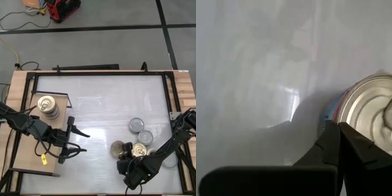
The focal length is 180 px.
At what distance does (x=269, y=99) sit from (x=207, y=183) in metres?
0.094

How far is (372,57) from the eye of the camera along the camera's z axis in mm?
165

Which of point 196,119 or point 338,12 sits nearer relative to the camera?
point 196,119

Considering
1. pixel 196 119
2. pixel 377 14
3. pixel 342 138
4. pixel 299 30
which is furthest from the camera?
pixel 377 14

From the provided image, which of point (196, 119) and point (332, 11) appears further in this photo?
point (332, 11)

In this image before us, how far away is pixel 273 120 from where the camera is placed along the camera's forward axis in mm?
130

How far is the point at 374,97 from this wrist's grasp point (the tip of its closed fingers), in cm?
3.6

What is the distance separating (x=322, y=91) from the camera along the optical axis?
0.471ft

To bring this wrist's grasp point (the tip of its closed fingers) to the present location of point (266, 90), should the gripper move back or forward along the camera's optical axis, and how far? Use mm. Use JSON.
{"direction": "forward", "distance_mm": 25}

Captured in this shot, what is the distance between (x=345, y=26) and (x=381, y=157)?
13.4 cm

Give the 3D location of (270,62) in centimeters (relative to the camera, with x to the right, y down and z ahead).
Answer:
(-1.6, -2.6, 13.4)

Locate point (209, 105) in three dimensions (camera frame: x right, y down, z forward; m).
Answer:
(-0.052, 0.005, 0.119)

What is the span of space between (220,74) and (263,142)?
53 millimetres

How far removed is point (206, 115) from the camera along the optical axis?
0.386 ft

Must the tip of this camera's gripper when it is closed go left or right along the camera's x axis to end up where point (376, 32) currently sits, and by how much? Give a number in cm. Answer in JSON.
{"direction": "right", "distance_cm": 5.7}

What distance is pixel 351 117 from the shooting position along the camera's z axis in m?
0.110

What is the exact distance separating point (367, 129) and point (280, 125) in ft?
0.200

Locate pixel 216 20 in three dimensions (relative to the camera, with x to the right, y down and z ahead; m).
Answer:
(-0.051, -0.051, 0.126)

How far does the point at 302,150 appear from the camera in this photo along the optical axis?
134 mm

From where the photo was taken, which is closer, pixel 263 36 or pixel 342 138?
pixel 342 138

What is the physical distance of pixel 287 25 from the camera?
0.141m

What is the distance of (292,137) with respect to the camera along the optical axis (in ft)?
0.433

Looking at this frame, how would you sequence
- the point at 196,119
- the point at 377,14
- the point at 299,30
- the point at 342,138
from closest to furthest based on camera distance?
the point at 342,138, the point at 196,119, the point at 299,30, the point at 377,14

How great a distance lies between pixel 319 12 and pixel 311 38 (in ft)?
0.089

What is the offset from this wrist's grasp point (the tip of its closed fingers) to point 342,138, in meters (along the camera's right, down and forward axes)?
(-0.004, 0.000, -0.024)

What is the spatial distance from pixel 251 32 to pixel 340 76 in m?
0.078

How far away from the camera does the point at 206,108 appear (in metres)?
0.118
